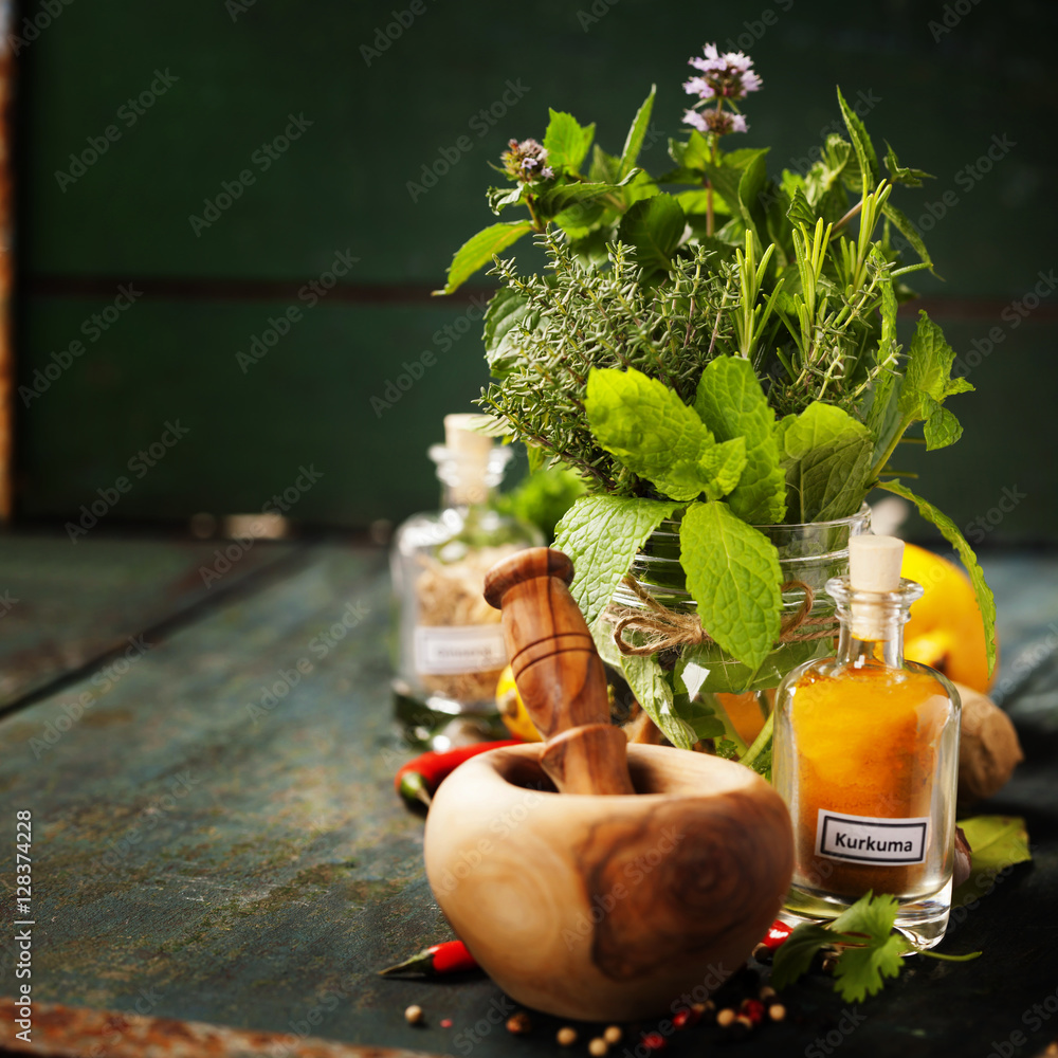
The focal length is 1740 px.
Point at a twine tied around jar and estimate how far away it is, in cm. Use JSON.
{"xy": [691, 626], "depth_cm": 54.8}
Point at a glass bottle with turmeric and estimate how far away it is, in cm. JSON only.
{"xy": [869, 758], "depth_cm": 52.5}
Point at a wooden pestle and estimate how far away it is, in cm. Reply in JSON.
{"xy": [559, 672], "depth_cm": 51.3}
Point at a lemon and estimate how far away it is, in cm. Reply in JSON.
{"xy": [945, 620], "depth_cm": 70.2}
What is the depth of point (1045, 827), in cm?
65.3
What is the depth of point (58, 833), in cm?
64.4
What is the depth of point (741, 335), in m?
0.544
